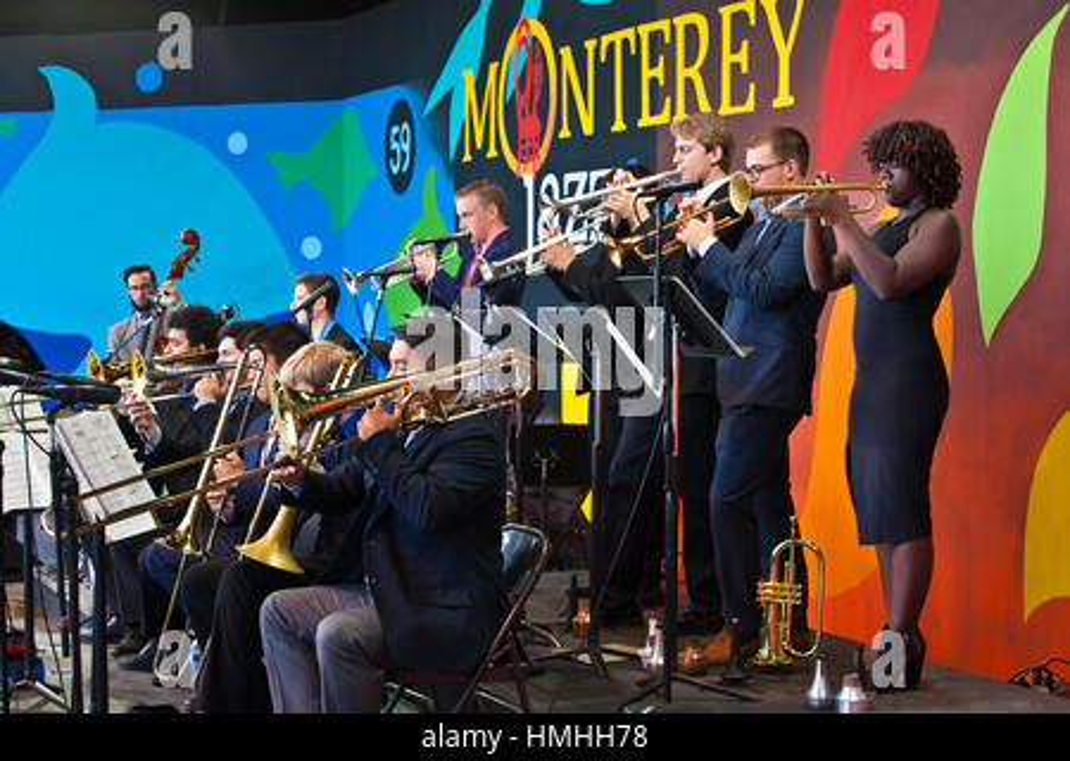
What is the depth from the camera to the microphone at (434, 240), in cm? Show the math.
Edges: (406, 246), (470, 235)
Physical size across the view ≈ 29.0 cm
Size in pixels = sqrt((470 - 406)^2 + (246 - 235)^2) = 65 px
Focal length ≈ 1240 px
Depth = focal length * physical size / size in pixels = 1240 * 29.0 / 65 = 553.2 cm
